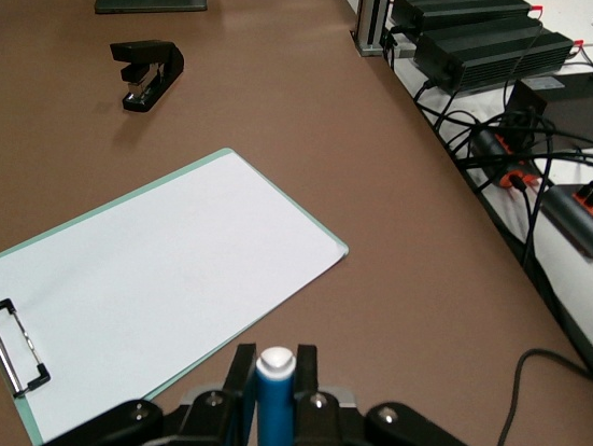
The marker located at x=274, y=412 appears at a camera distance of 14.7 cm.
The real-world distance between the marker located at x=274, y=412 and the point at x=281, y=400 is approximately 0.5 cm.
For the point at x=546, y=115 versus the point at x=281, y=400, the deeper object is the point at x=546, y=115.
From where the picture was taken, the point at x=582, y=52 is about 77.2 cm away.
